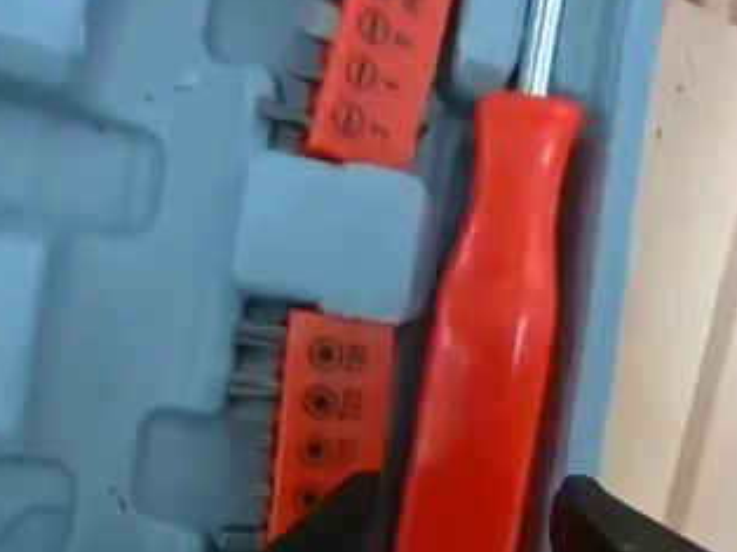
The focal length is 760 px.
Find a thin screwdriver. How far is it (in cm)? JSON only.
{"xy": [489, 351], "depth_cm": 11.3}
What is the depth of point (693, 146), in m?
0.161
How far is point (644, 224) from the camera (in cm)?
15.8
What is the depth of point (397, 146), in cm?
12.0
